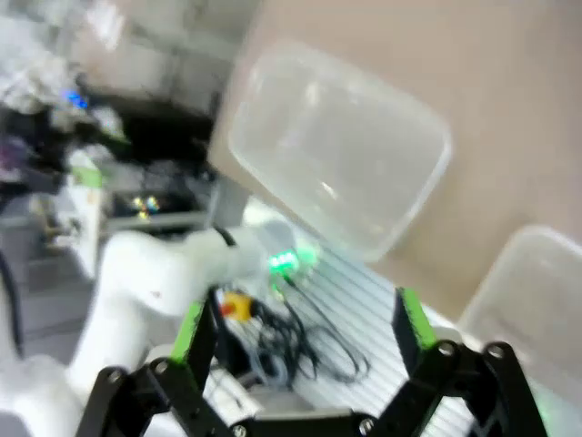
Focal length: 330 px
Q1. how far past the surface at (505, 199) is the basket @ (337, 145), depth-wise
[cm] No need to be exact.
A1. The basket @ (337, 145) sits 16 cm further back.

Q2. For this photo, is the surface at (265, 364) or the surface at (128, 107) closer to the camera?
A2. The surface at (265, 364) is in front.

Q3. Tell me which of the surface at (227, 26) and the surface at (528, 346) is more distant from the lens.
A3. That would be the surface at (227, 26).

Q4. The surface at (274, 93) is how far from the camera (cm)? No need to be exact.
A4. 61 cm.

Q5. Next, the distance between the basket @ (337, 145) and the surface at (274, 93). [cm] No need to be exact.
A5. The distance is about 18 cm.

